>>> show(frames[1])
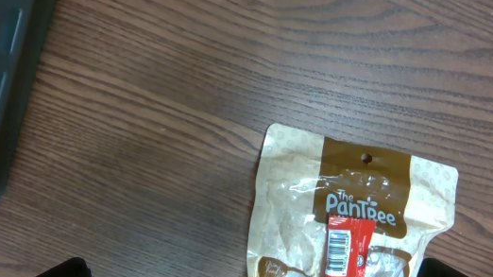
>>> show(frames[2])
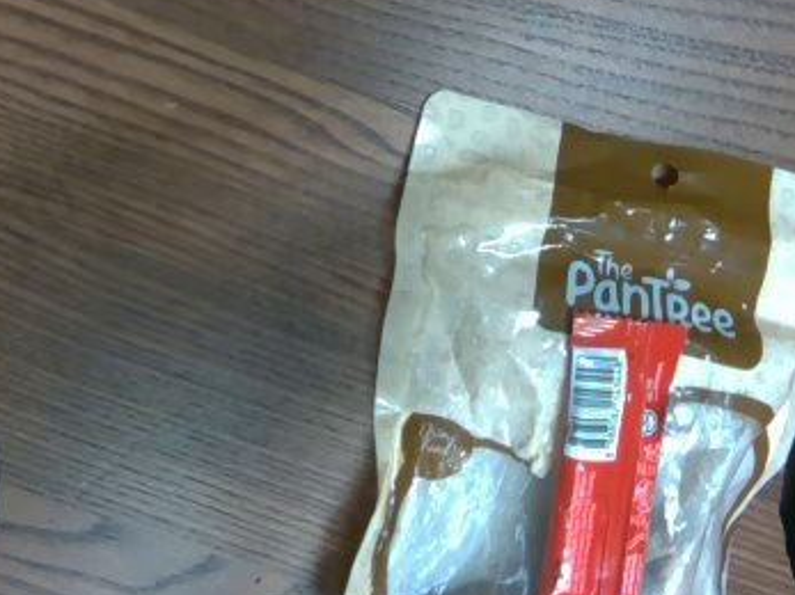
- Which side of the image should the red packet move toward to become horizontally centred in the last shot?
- Left
